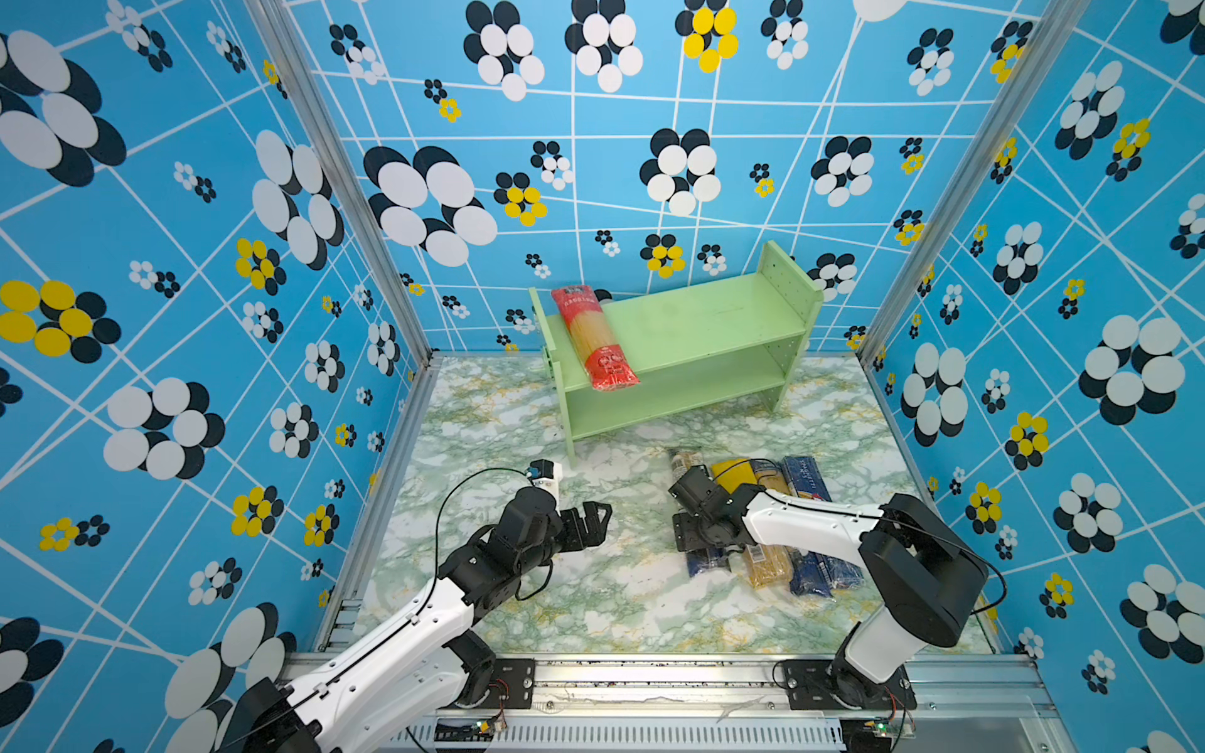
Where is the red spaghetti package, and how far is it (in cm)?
(609, 366), 76.4 cm
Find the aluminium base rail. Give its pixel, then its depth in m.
(506, 705), 0.730 m
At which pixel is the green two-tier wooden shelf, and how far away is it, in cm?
(724, 341), 87.3 cm
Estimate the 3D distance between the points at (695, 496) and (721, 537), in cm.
7.6
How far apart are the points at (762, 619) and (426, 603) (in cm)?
58.0
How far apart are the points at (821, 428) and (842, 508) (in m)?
0.579
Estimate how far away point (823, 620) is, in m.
0.812
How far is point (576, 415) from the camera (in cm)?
94.4
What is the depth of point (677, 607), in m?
0.832
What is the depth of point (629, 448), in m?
1.042
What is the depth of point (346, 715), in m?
0.434
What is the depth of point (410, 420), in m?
1.131
